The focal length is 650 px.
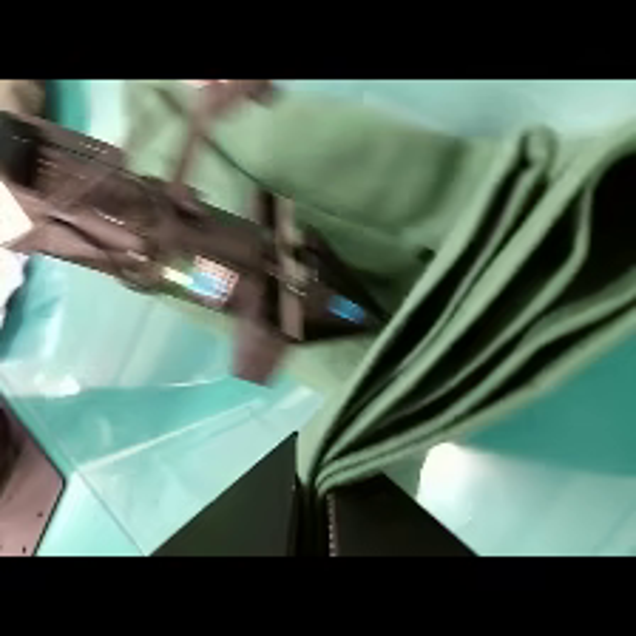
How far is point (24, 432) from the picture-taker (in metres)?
0.723

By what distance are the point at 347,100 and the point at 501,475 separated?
28.3 cm

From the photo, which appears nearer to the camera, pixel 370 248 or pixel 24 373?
pixel 370 248

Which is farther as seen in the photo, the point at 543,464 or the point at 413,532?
the point at 543,464

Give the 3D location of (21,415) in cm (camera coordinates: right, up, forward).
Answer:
(-28.8, -7.1, 73.6)

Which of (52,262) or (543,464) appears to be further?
(52,262)

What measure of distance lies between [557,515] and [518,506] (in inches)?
0.92

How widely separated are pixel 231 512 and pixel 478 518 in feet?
1.117

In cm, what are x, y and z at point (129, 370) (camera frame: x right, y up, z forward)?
(-14.1, -1.7, 62.5)

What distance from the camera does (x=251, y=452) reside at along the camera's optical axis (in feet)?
1.750

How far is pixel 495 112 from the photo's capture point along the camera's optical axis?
1.338ft

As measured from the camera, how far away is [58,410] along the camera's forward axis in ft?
2.287

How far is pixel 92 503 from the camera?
66.4cm

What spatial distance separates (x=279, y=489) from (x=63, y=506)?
62.4 centimetres

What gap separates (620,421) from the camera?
369mm

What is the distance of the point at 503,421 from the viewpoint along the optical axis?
410 mm

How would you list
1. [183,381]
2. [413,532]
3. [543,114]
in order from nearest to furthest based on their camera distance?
[413,532], [543,114], [183,381]

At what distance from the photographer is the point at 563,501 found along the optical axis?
0.387 m

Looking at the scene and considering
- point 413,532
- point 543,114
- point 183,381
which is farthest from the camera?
point 183,381

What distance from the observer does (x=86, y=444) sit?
0.667 metres

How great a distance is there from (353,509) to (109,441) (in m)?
0.559

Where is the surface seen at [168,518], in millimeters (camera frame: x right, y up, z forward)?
(-98, -151, 596)

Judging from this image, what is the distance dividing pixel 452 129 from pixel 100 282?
1.227 ft
